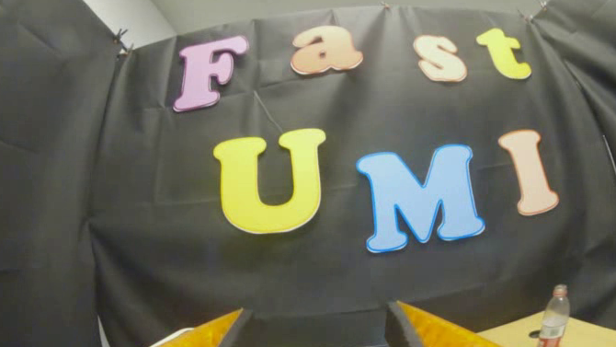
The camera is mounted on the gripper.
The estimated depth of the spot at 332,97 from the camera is 98.7 centimetres.
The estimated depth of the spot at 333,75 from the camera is 102.6 centimetres.
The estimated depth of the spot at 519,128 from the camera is 86.5 centimetres.
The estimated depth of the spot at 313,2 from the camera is 250.0 centimetres.
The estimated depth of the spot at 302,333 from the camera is 57.2 centimetres.
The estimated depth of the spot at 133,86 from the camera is 113.2 centimetres.
